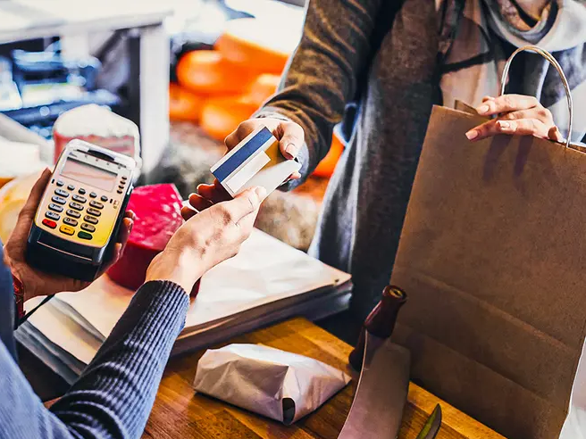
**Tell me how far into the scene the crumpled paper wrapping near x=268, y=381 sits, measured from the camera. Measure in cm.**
I'd say 118.1cm.

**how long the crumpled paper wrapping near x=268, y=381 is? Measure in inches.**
It comes to about 6.7in.

